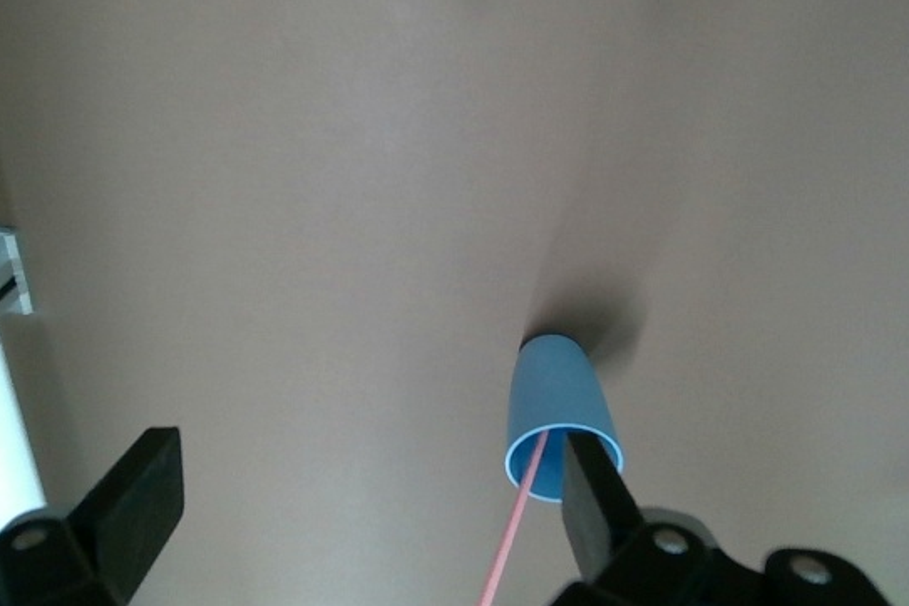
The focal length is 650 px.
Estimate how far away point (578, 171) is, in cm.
43.5
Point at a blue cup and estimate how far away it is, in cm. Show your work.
Position in the image: (558, 399)
Opposite edges: (507, 432), (604, 401)
Apparent span = √((604 − 507)² + (432 − 401)²) = 102 px
Real span ≈ 6.9 cm
Depth = focal length × real span / apparent span = 650 × 6.9 / 102 = 44.0 cm
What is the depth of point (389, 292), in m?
0.50
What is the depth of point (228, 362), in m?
0.55
